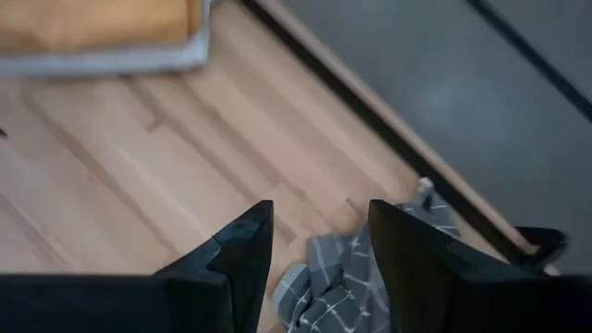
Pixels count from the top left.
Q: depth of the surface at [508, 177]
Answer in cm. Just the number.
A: 130.2
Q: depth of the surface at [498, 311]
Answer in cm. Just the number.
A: 5.0
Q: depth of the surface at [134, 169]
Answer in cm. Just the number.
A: 40.8
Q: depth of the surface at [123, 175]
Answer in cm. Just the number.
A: 40.5
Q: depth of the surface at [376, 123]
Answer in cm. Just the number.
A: 44.3
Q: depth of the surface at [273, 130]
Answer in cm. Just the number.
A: 43.4
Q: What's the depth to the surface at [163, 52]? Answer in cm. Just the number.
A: 41.2
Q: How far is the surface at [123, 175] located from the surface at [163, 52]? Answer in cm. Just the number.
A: 17.7
